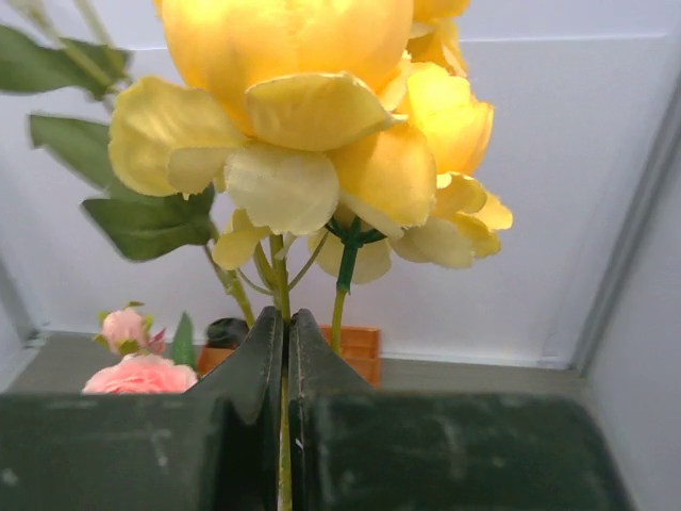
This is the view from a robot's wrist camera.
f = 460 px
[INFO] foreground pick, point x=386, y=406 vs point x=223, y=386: point x=386, y=406
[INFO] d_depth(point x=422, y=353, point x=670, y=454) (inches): 10.9
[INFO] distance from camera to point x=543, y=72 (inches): 26.0
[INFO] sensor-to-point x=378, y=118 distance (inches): 3.0
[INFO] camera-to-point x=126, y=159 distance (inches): 3.2
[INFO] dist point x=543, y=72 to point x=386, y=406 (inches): 28.8
